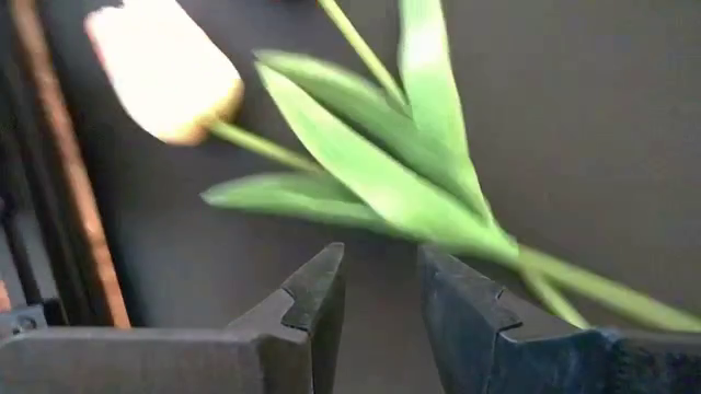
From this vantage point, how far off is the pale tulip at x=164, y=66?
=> 12.3 cm
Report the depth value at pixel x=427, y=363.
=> 14.7 cm
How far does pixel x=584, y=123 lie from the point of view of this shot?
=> 13.5 cm
